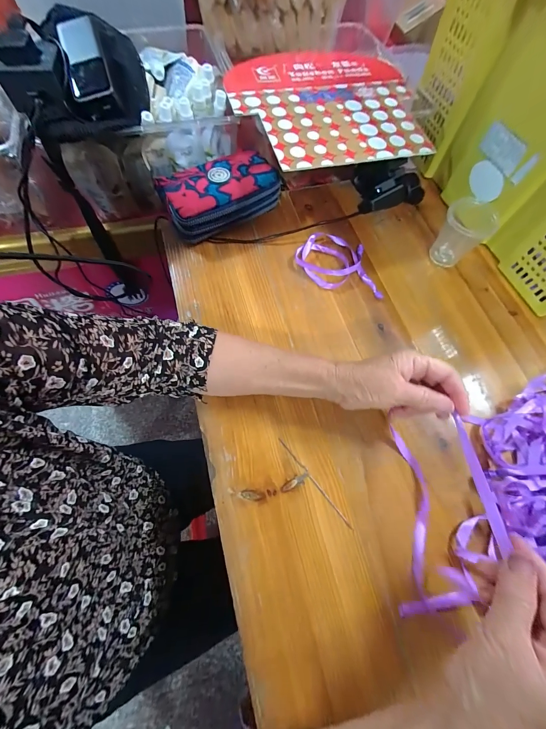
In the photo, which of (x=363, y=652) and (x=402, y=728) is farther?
(x=363, y=652)

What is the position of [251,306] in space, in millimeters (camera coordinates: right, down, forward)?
(-32, -84, 402)

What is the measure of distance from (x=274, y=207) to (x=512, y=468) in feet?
1.60

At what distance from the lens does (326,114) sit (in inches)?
16.40

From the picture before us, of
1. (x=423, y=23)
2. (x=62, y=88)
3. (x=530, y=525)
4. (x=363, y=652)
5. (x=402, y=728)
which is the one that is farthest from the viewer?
(x=423, y=23)

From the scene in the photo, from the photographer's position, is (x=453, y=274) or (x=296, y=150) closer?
(x=296, y=150)

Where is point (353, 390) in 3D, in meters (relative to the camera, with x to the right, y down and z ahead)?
(0.081, 0.027, 0.279)

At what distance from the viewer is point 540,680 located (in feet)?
0.56

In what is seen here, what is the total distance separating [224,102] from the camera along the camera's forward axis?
424 mm

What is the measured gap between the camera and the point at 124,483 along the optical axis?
14.33 inches

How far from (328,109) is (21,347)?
510 millimetres

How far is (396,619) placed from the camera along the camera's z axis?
10.58 inches

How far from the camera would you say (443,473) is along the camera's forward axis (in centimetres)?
32.1

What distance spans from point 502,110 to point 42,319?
60.9 cm

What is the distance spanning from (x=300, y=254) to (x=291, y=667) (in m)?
0.48

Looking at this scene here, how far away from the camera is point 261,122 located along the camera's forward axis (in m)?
0.39

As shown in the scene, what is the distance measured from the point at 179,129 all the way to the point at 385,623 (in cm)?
66.5

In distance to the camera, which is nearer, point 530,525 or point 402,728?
point 402,728

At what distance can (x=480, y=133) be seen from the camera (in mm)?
411

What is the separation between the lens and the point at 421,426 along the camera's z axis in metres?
0.33

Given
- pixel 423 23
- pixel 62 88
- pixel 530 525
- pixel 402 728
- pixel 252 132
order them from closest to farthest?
pixel 402 728, pixel 530 525, pixel 62 88, pixel 252 132, pixel 423 23

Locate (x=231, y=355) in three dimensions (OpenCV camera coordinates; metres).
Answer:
(-0.046, -0.010, 0.305)

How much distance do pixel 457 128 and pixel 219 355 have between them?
0.53m
